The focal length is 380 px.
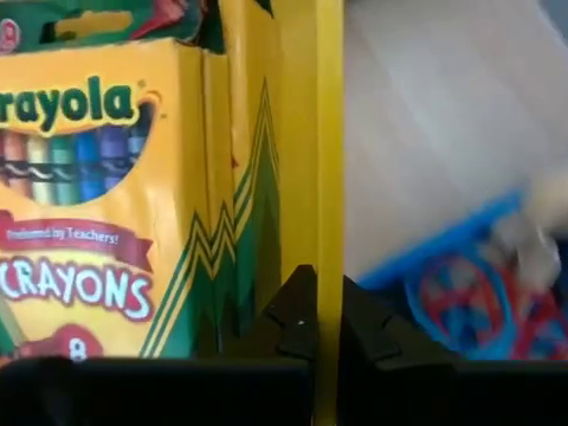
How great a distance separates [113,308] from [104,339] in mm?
10

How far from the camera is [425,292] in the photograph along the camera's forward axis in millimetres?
209

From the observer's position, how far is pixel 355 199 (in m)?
0.24

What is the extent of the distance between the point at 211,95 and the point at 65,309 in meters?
0.07

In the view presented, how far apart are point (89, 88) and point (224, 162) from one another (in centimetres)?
3.8

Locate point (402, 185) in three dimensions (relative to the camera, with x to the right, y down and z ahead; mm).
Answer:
(71, -17, 229)

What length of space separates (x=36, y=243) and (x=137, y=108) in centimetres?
5.0

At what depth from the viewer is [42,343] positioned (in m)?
0.11

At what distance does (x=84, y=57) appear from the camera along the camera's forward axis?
0.09 m

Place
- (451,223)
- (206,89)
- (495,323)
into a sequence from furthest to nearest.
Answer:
(451,223) → (495,323) → (206,89)

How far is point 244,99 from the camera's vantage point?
107 mm

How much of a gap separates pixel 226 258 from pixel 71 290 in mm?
44

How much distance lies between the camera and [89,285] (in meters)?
0.11

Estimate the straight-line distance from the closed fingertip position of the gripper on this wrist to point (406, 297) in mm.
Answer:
121

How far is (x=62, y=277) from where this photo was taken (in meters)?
0.11

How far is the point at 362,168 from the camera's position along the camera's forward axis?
0.23 m

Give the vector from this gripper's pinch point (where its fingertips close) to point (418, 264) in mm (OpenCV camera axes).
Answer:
(63, 9, 98)

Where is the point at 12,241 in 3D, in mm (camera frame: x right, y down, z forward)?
(-78, 8, 109)

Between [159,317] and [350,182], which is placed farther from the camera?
[350,182]

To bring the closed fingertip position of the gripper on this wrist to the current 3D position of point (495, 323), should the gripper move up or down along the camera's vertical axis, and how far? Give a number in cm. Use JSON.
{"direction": "down", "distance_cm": 3.8}

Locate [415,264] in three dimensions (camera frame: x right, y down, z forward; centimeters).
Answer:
(7.1, 2.8, 20.7)

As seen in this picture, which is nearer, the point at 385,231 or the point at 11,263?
the point at 11,263

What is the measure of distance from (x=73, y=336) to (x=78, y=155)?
52 millimetres

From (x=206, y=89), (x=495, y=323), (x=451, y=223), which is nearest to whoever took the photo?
(x=206, y=89)

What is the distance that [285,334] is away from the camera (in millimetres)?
65

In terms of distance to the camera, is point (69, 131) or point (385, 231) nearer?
point (69, 131)

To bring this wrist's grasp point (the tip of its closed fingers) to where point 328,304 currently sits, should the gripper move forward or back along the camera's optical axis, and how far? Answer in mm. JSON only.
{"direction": "back", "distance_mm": 35}
